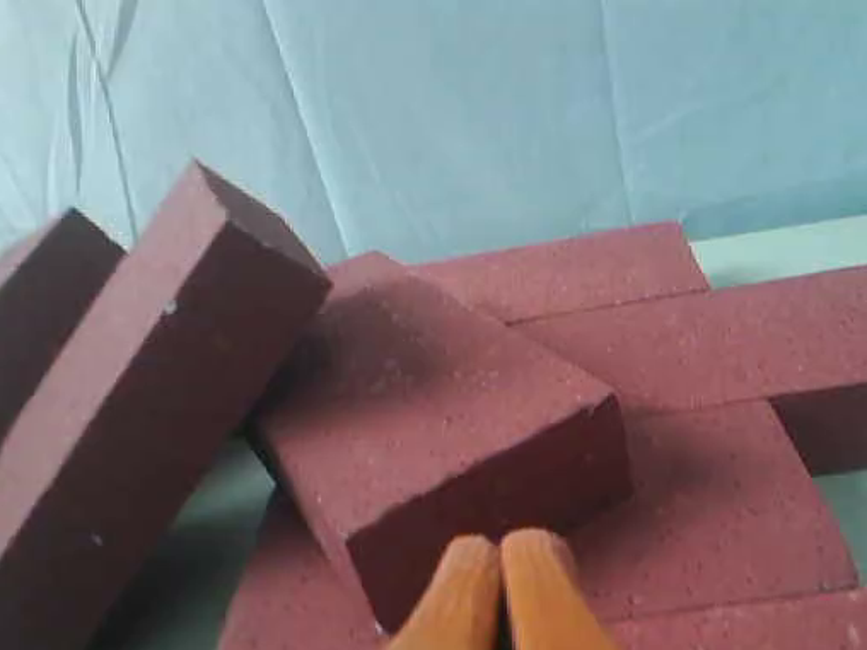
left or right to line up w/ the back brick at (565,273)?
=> Right.
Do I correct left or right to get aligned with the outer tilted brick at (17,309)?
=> Left.
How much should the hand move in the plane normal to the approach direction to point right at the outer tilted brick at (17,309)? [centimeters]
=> Left 25.6 cm, down 5.3 cm.
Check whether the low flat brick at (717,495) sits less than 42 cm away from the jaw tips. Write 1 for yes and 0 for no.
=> 1
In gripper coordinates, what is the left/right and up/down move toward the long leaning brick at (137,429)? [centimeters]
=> Left 14.2 cm, down 6.4 cm.
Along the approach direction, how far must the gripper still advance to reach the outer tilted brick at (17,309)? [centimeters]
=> 33.6 cm.
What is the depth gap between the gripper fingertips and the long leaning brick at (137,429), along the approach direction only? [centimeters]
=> 20.3 cm.
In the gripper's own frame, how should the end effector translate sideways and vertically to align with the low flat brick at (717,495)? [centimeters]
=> Right 8.6 cm, down 9.1 cm.
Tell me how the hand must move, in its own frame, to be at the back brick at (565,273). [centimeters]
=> Right 4.2 cm, down 5.7 cm, forward 42.8 cm.
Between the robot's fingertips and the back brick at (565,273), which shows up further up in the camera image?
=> The back brick at (565,273).
